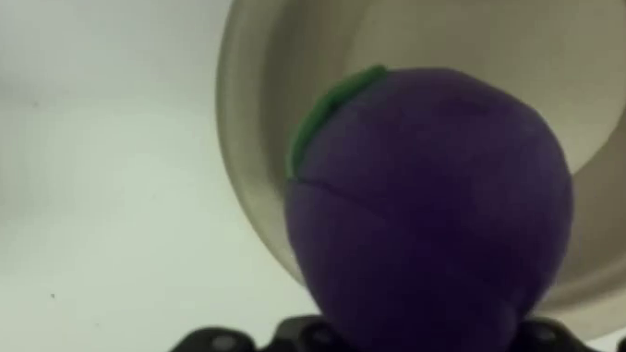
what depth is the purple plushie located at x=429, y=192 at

The depth is 12.7 cm.

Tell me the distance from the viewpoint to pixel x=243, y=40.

18.7 cm from the camera.

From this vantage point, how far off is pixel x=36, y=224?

It's 25.7 cm away.

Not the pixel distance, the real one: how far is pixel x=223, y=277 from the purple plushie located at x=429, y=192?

It's about 15.0 cm.

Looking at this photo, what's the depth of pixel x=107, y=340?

27.9 cm.

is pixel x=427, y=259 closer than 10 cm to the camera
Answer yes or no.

No

